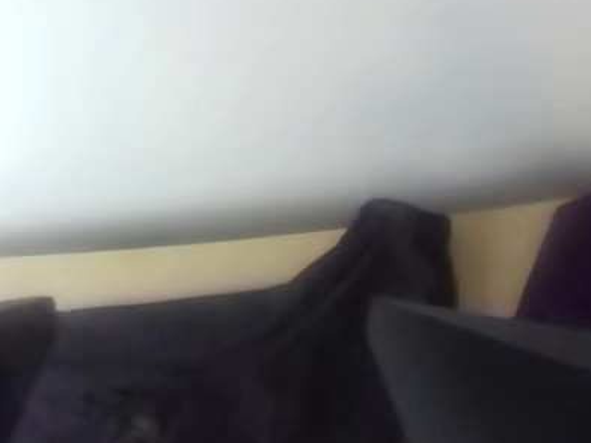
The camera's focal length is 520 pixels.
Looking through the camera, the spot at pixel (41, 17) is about 45.8 centimeters away.
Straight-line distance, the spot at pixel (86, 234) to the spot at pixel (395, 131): 47.3 centimeters.
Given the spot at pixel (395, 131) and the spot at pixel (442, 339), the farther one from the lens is the spot at pixel (395, 131).
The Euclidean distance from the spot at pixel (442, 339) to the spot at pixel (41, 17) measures 52.4 centimeters.
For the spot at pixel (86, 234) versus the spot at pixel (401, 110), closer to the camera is the spot at pixel (401, 110).
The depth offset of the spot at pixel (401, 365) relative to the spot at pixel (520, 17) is -32.0 centimeters.
